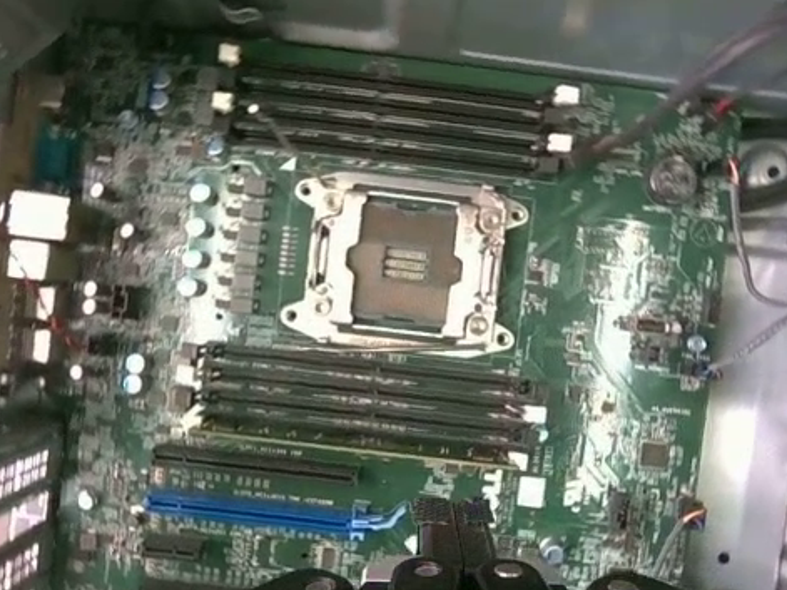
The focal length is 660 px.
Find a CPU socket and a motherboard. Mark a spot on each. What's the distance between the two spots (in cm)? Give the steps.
CPU socket: at (403, 269), depth ~ 29.1 cm
Motherboard: at (356, 301), depth ~ 29.1 cm
Offset in the image plane ~ 2.5 cm
Depth offset = 29.1 - 29.1 = 0.0 cm
Straight-line distance = sqrt(offset in the image plane**2 + depth offset**2) = sqrt(2.5**2 + 0.0**2) = 2.5 cm
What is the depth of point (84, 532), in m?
0.29
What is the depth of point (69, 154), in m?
0.29
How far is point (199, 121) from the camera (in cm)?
28.8
